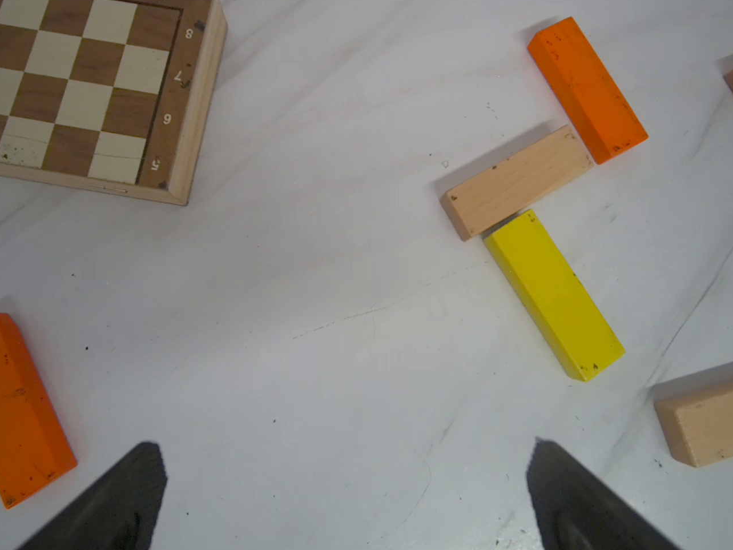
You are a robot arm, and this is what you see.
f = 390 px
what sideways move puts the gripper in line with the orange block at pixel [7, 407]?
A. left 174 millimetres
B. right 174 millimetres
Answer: A.
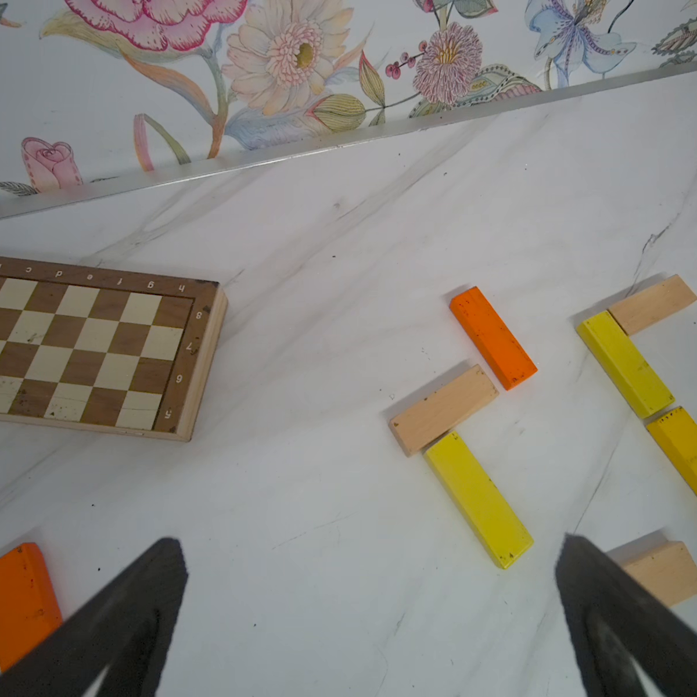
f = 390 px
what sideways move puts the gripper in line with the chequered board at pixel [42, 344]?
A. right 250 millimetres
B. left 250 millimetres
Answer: B.
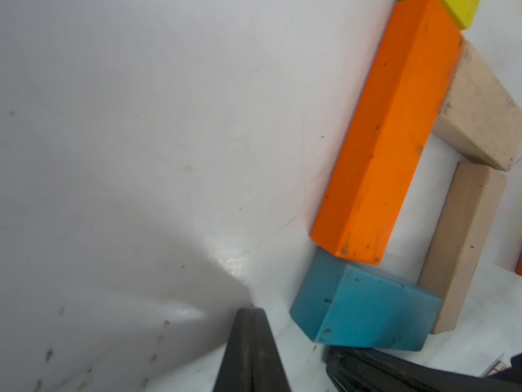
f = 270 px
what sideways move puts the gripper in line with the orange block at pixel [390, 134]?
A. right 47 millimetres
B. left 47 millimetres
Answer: A.
